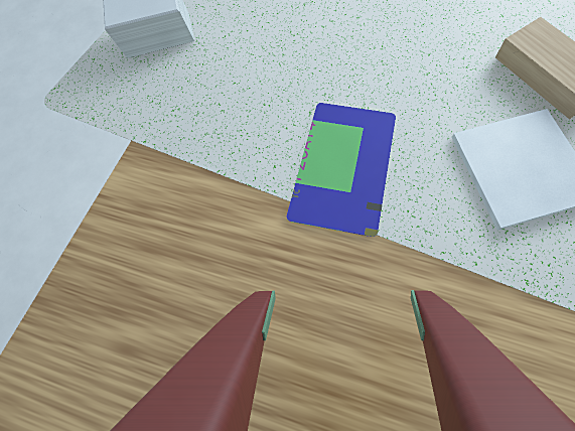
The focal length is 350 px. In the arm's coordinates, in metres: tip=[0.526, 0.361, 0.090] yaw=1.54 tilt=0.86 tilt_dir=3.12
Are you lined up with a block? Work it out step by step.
Block: pixel (556, 66)
Going straight down, the gripper lands at: (343, 306)
Gap right in the picture ≈ 0.138 m
Gap up in the picture ≈ 0.143 m
Picture right, in the arm's axes = (cos(yaw), sin(yaw)) = (cos(1.54), sin(1.54)) = (0.031, 1.000)
Picture up, in the arm's axes = (-sin(yaw), cos(yaw)) = (-1.000, 0.031)
Move = gap right × picture right + gap up × picture up = 0.138 × (0.031, 1.000) + 0.143 × (-1.000, 0.031) = (-0.139, 0.142) m
New position = tip + move = (0.526, 0.361) + (-0.139, 0.142) = (0.387, 0.503) m
Length of the move = √((-0.139)² + 0.142²) = 0.199 m
Lined up (within 0.02 m)? 0.199 ≥ 0.02, so no
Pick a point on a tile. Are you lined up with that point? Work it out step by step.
Tile: pixel (525, 168)
Going straight down, the gripper lands at: (343, 306)
Gap right in the picture ≈ 0.109 m
Gap up in the picture ≈ 0.077 m
Picture right, in the arm's axes = (cos(yaw), sin(yaw)) = (cos(1.54), sin(1.54)) = (0.031, 1.000)
Picture up, in the arm's axes = (-sin(yaw), cos(yaw)) = (-1.000, 0.031)
Move = gap right × picture right + gap up × picture up = 0.109 × (0.031, 1.000) + 0.077 × (-1.000, 0.031) = (-0.074, 0.111) m
New position = tip + move = (0.526, 0.361) + (-0.074, 0.111) = (0.452, 0.472) m
Length of the move = √((-0.074)² + 0.111²) = 0.133 m
Lined up (within 0.02 m)? 0.133 ≥ 0.02, so no
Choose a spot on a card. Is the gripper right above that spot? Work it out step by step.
Card: pixel (343, 169)
Going straight down, the gripper lands at: (343, 306)
Gap right in the picture ≈ 0.002 m
Gap up in the picture ≈ 0.080 m
Picture right, in the arm's axes = (cos(yaw), sin(yaw)) = (cos(1.54), sin(1.54)) = (0.031, 1.000)
Picture up, in the arm's axes = (-sin(yaw), cos(yaw)) = (-1.000, 0.031)
Move = gap right × picture right + gap up × picture up = 0.002 × (0.031, 1.000) + 0.080 × (-1.000, 0.031) = (-0.080, 0.004) m
New position = tip + move = (0.526, 0.361) + (-0.080, 0.004) = (0.446, 0.365) m
Length of the move = √((-0.080)² + 0.004²) = 0.080 m
Lined up (within 0.02 m)? 0.080 ≥ 0.02, so no
